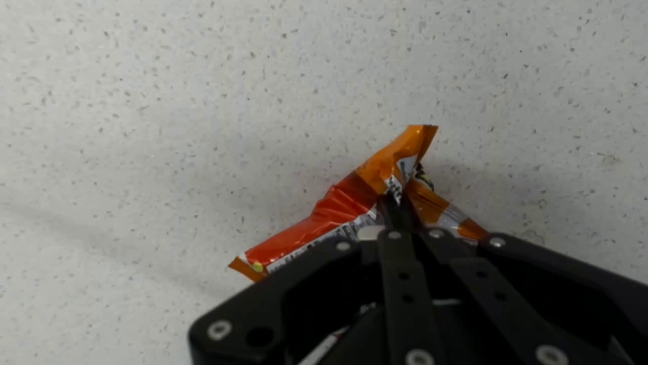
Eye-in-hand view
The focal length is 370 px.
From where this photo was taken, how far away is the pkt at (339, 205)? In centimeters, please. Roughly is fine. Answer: 17
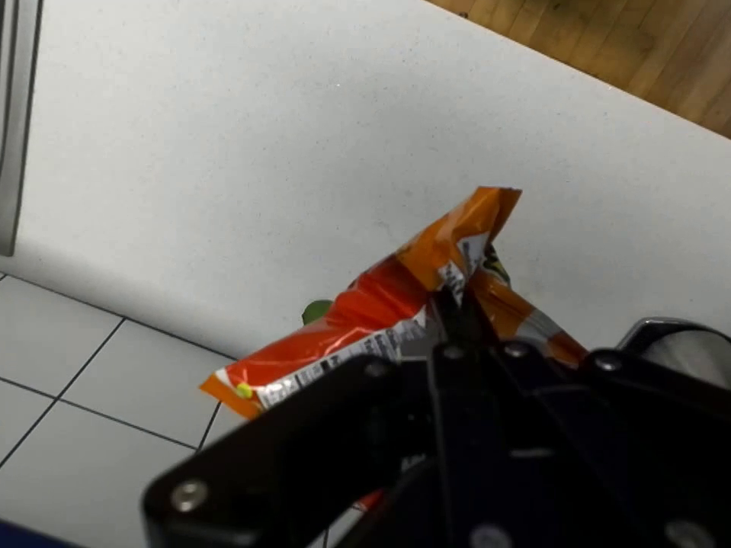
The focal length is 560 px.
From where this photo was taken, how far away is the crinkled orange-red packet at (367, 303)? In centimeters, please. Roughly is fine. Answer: 17
